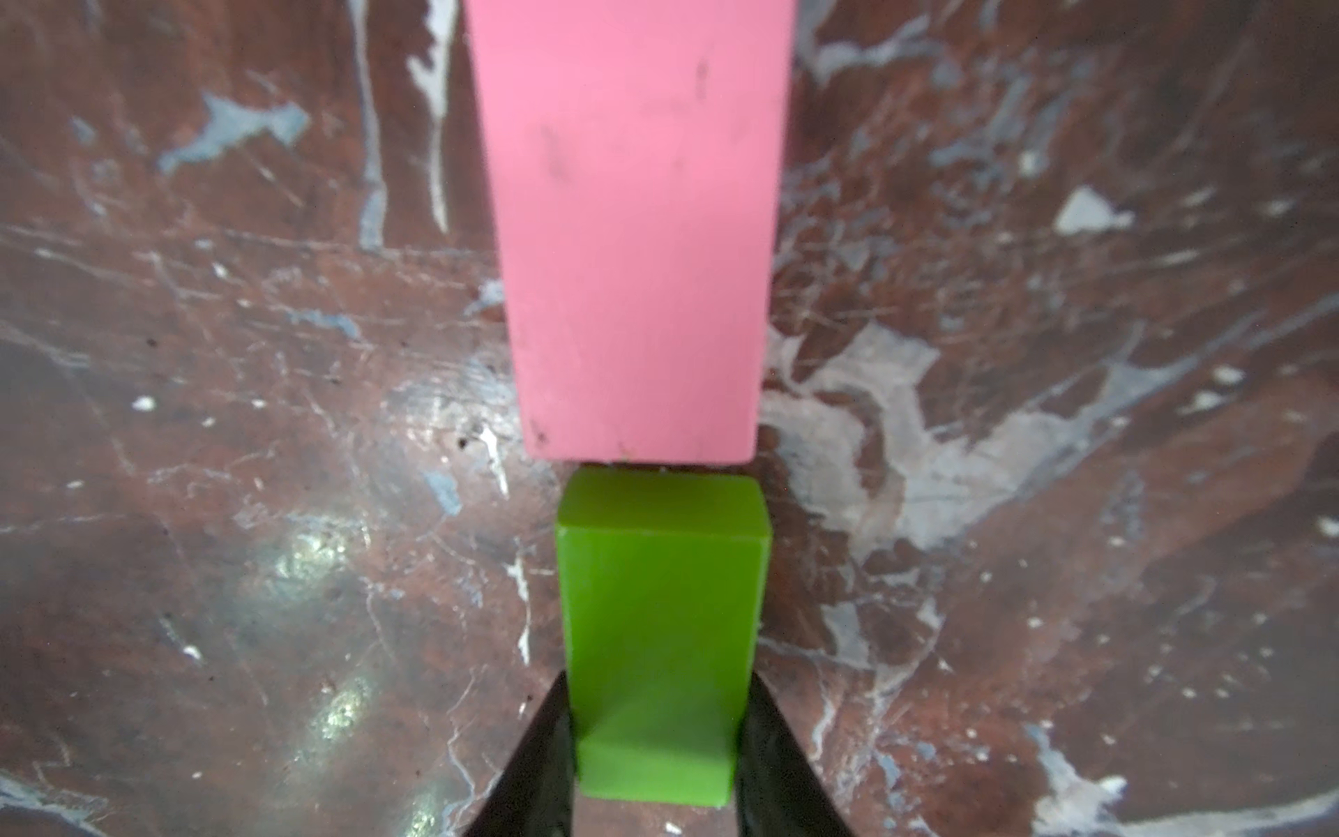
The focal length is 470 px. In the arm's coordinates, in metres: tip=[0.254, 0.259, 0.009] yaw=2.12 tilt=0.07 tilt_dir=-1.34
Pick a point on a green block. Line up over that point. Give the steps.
Green block: at (663, 614)
Where the gripper would land: (657, 688)
Gap right in the image ≈ 0.000 m
Gap up in the image ≈ 0.031 m
Image right, in the arm's axes = (cos(yaw), sin(yaw)) = (cos(2.12), sin(2.12)) = (-0.522, 0.853)
Image up, in the arm's axes = (-sin(yaw), cos(yaw)) = (-0.853, -0.522)
Move = gap right × image right + gap up × image up = 0.000 × (-0.522, 0.853) + 0.031 × (-0.853, -0.522) = (-0.026, -0.016) m
Goal = tip + move = (0.254, 0.259) + (-0.026, -0.016) = (0.228, 0.243) m
Length of the move = √((-0.026)² + (-0.016)²) = 0.031 m
Already lined up (within 0.02 m)? 0.031 ≥ 0.02, so no
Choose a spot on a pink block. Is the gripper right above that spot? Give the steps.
Pink block: at (630, 217)
Where the gripper would land: (657, 688)
Gap right in the image ≈ -0.003 m
Gap up in the image ≈ 0.084 m
Image right, in the arm's axes = (cos(yaw), sin(yaw)) = (cos(2.12), sin(2.12)) = (-0.522, 0.853)
Image up, in the arm's axes = (-sin(yaw), cos(yaw)) = (-0.853, -0.522)
Move = gap right × image right + gap up × image up = -0.003 × (-0.522, 0.853) + 0.084 × (-0.853, -0.522) = (-0.070, -0.046) m
Goal = tip + move = (0.254, 0.259) + (-0.070, -0.046) = (0.184, 0.213) m
Length of the move = √((-0.070)² + (-0.046)²) = 0.084 m
Lined up (within 0.02 m)? 0.084 ≥ 0.02, so no
